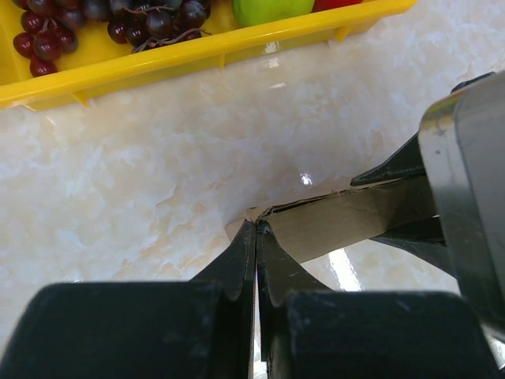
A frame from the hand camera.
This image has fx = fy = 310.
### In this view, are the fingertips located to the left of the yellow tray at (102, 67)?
no

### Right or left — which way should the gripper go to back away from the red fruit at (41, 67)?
right

